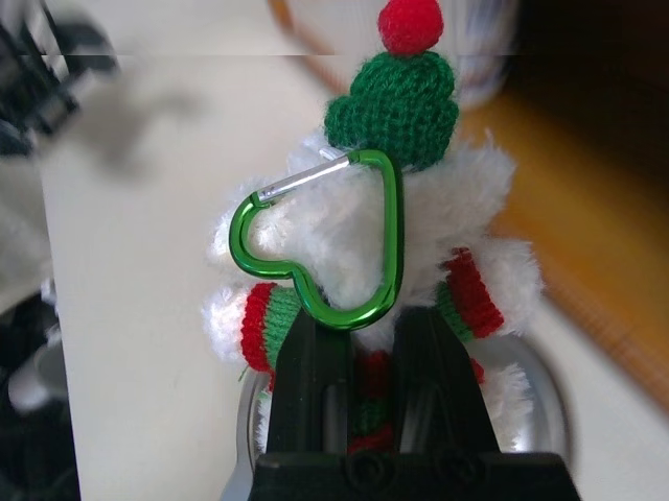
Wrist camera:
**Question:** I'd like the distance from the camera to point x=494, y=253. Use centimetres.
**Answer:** ~10.0cm

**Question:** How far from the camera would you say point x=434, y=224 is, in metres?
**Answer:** ~0.095m

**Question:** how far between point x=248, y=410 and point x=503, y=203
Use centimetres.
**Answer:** ~20.1cm

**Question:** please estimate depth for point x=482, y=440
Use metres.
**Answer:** ~0.068m

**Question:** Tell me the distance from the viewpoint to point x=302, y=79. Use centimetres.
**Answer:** ~36.0cm

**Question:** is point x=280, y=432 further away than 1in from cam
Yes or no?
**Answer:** yes

